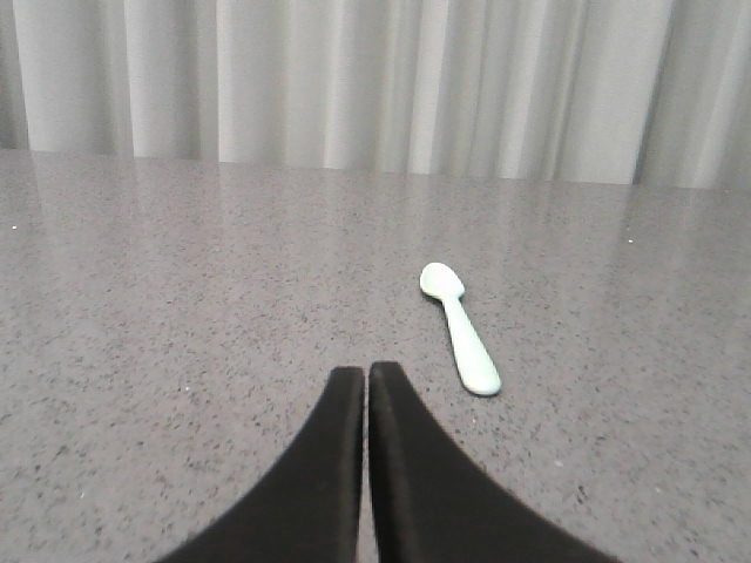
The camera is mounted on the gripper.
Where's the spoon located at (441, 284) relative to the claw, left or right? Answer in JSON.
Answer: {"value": "right"}
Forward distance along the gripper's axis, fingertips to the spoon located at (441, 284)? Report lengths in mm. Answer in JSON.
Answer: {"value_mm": 289}
